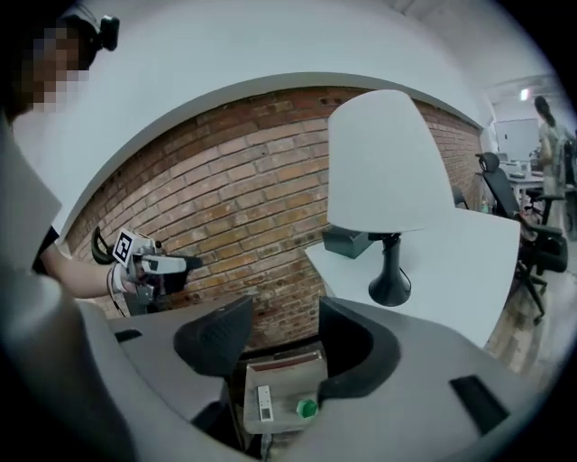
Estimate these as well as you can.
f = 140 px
- Depth reading at the spot at (x=261, y=278)? Give it in inches. Number only.
= 25.0
- Which is at a greater distance from the camera, the spot at (x=290, y=103) or the spot at (x=176, y=252)?
= spot at (x=176, y=252)
- What is the depth value of the spot at (x=408, y=233)? Give it in inches. Number only.
= 17.0
- The spot at (x=186, y=212) and the spot at (x=408, y=233): distance? Give it in inches. Number only.
= 36.4
- depth of the spot at (x=256, y=180)
Give it in inches. Number only.
= 20.9
